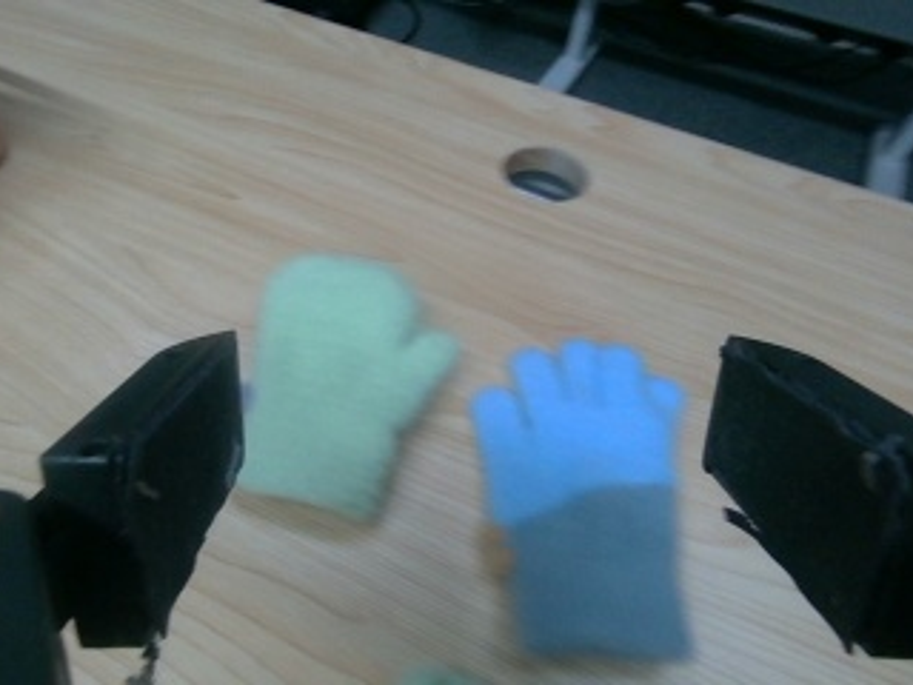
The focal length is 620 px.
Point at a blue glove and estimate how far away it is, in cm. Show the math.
Pixel: (586, 483)
Edge pixels: (485, 507), (676, 498)
Size in the image = sqrt((676 - 485)**2 + (507 - 498)**2) = 191 px
Real size ~ 7.1 cm
Depth = focal length * real size / size in the image = 620 * 7.1 / 191 = 23.0 cm
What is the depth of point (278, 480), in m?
0.22
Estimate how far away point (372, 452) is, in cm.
22.7
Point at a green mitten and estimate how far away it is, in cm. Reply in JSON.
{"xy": [338, 381], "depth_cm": 24.3}
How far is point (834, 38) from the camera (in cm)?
162.4
